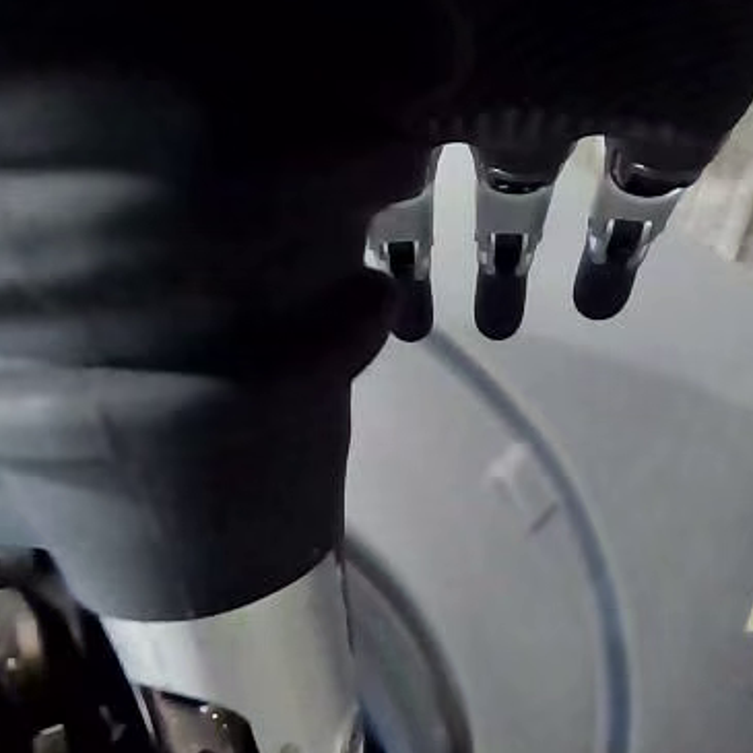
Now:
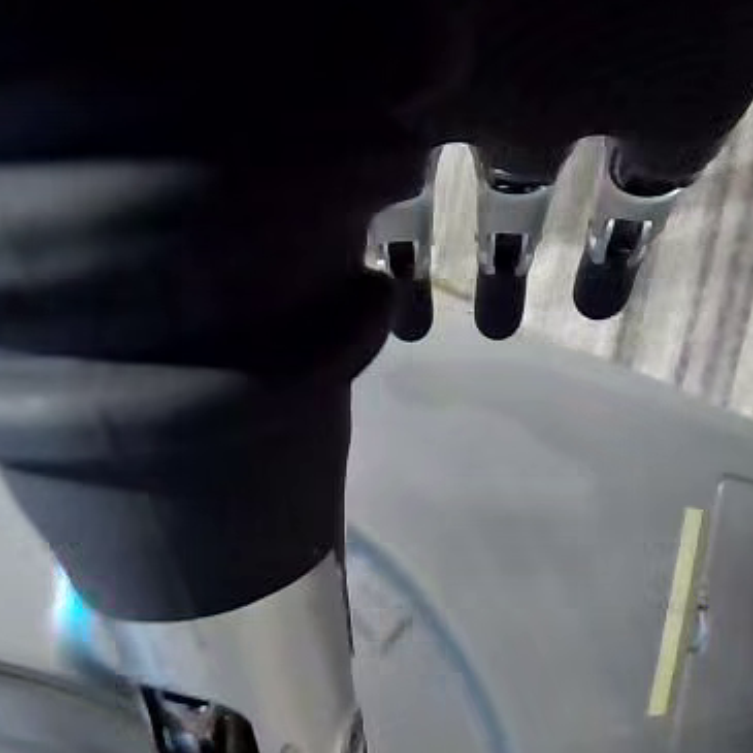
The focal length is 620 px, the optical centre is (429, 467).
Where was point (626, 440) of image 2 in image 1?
out of view
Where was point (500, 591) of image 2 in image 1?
[645, 490]
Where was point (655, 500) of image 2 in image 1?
out of view
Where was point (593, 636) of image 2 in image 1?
[715, 543]
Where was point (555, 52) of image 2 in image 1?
on the gripper
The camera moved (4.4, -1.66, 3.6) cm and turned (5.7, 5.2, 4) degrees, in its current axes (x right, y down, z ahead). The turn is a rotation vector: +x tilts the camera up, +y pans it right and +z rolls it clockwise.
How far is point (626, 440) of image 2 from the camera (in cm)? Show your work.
Same point in image 1: out of view, so can't triangulate
Estimated depth ~ 30.3 cm
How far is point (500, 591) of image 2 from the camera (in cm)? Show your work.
Same point in image 1: (645, 490)
Lens distortion: small
Corrected for the turn = (645, 490) rotated by (-5.7, -5.2, -4) degrees = (588, 538)
Disparity in x = 588 - 500 = 88 px
Pixels from centre = 588 - 429 = 159 px
Depth = (focal length * move right - pixels from centre * move ahead) / disparity = (620 * 4.4 - 159 * 3.6) / 88 = (2728 - 572.4) / 88 = 2155.6 / 88 = 24.5 cm
